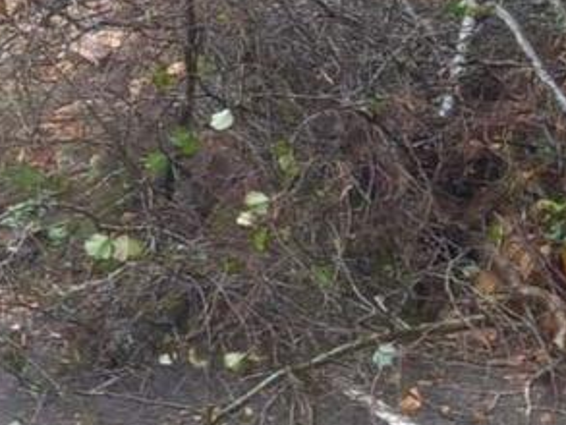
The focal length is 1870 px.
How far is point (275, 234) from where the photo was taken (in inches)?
271

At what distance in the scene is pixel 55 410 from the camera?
23.9 feet

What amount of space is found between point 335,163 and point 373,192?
245mm

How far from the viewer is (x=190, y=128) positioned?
7.81 metres

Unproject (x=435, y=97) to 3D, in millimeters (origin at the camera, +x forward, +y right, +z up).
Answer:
(7809, 607, 470)

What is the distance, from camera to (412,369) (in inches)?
295

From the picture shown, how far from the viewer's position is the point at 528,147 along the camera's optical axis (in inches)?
310

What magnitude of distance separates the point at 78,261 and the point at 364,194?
115 cm

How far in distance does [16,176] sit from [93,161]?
13.5 inches

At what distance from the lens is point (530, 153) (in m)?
7.89

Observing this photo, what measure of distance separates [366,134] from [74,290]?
134 cm

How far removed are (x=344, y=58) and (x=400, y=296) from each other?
1.03m

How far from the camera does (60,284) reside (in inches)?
287

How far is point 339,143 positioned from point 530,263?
0.89 meters

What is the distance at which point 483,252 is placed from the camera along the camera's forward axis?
779cm

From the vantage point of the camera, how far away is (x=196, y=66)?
7777mm

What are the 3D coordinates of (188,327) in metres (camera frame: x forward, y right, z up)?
(7.23, -0.36, -0.44)

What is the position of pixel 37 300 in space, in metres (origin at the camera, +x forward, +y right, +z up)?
(7.26, -0.95, -0.35)
